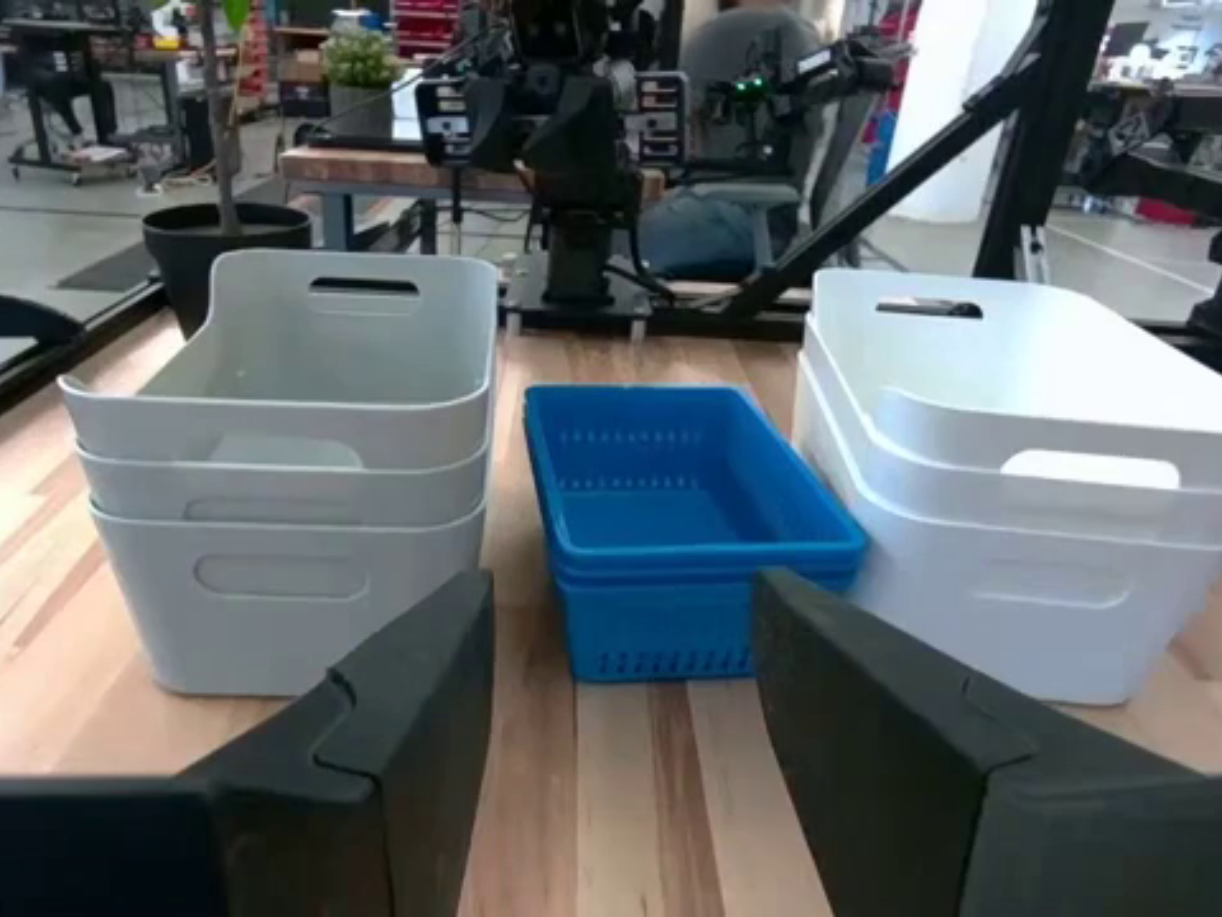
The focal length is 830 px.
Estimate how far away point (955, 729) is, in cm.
6.5
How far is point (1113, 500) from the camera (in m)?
0.274
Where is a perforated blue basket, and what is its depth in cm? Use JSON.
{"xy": [686, 500], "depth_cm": 46.0}
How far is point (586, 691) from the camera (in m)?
0.323
